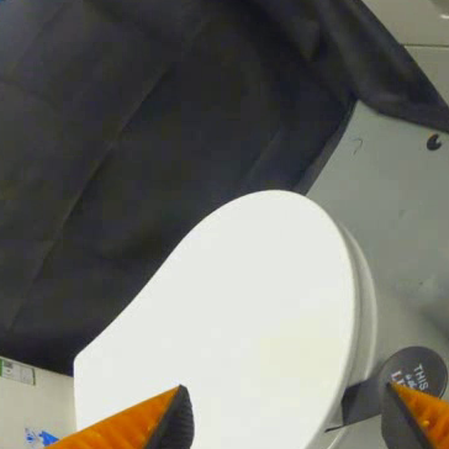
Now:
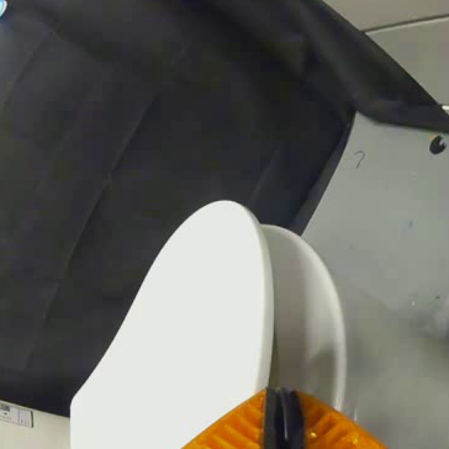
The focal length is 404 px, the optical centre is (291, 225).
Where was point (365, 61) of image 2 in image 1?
[376, 54]
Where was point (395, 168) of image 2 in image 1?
[391, 158]
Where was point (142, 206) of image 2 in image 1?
[143, 172]
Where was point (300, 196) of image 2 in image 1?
[296, 174]
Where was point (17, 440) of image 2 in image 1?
[20, 398]
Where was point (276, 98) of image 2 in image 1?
[285, 79]
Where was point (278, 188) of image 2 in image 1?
[276, 164]
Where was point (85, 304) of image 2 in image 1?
[77, 263]
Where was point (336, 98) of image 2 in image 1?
[340, 85]
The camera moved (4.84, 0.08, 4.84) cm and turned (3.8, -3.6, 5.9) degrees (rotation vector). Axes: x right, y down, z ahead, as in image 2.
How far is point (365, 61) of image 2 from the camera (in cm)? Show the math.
Same point in image 1: (376, 54)
Lens distortion: too large to triangulate
Depth ≈ 97.7 cm
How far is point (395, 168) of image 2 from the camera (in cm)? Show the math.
Same point in image 1: (391, 158)
Lens distortion: too large to triangulate
Depth ≈ 88.0 cm
